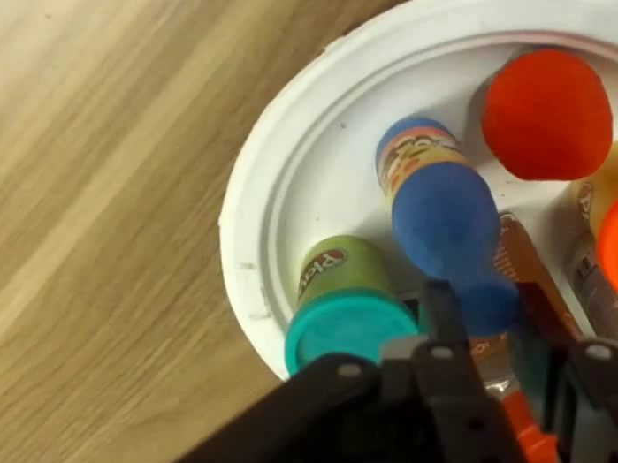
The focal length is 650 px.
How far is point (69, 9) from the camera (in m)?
0.217
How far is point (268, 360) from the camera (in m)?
0.285
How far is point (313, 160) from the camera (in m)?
0.249
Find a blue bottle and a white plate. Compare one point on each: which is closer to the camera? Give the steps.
Blue bottle: at (444, 209), depth ≈ 19.1 cm
White plate: at (416, 59), depth ≈ 22.8 cm
Comparison: 19.1 < 22.8
Closer to the camera: blue bottle
